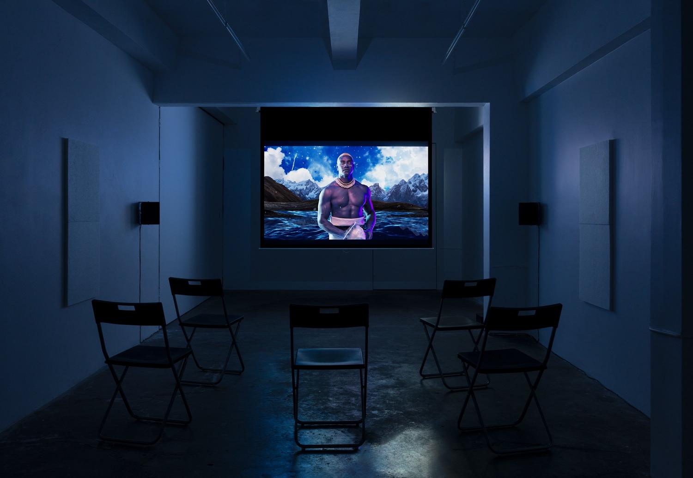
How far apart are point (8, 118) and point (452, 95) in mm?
4161

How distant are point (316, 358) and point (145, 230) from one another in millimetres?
3234

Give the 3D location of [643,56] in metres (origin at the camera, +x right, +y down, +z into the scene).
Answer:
(1.97, -1.21, 3.36)

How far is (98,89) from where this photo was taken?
4340 mm

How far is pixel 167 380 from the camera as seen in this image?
3.96m

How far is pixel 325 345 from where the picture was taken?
16.6ft

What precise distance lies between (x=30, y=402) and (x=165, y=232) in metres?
2.93

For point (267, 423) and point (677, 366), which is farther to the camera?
point (267, 423)

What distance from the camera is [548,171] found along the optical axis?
4996 mm

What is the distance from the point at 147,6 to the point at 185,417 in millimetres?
3797

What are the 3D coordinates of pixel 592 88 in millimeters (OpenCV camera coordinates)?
(1985, -1216, 4094)

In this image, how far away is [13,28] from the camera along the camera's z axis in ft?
10.4

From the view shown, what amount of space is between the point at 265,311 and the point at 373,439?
13.9ft

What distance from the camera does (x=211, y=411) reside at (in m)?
3.31

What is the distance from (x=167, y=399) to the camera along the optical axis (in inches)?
139

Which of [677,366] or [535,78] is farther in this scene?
[535,78]

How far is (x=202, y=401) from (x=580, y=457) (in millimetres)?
2368

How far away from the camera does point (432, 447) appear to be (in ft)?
9.10

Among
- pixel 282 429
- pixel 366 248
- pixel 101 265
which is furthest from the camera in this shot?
pixel 366 248

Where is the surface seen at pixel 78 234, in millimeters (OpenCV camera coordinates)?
(-2095, -38, 3963)

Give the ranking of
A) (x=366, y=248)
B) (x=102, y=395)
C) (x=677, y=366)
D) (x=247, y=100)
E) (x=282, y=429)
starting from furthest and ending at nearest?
(x=366, y=248), (x=247, y=100), (x=102, y=395), (x=282, y=429), (x=677, y=366)

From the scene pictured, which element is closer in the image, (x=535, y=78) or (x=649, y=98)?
(x=649, y=98)

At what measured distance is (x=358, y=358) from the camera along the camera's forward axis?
9.58ft
